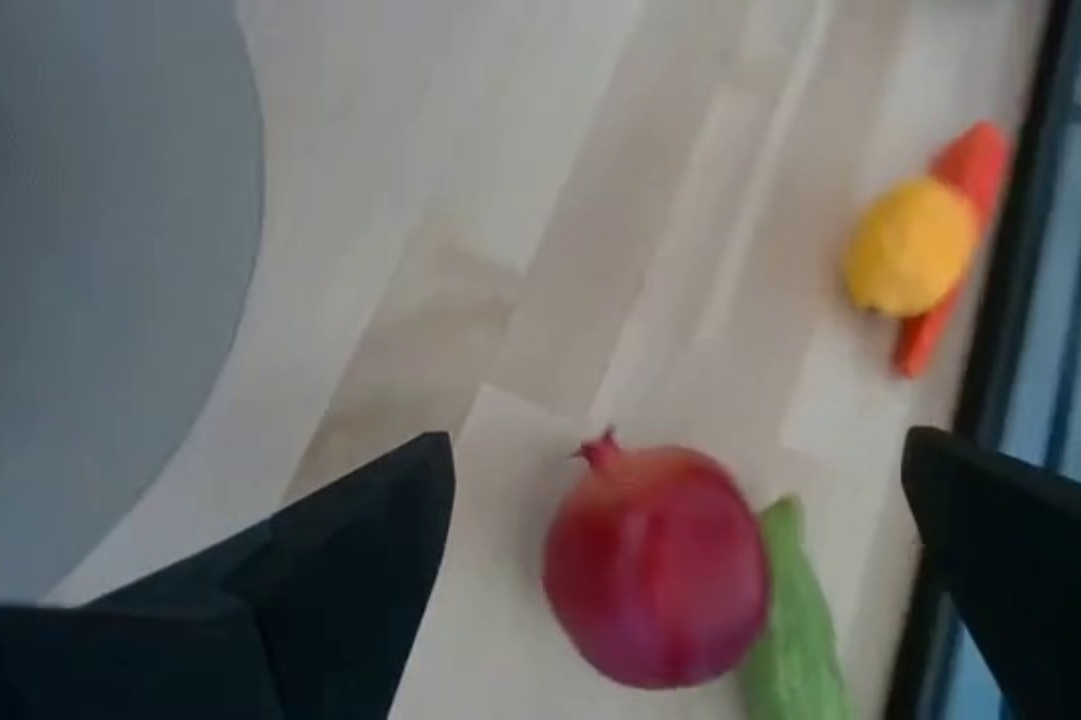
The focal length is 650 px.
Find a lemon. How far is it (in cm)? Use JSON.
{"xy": [907, 259], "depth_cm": 30.1}
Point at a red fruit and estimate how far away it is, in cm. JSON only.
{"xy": [655, 579], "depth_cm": 20.1}
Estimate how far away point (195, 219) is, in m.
0.222
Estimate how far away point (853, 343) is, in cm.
33.2
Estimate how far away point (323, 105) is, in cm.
24.5
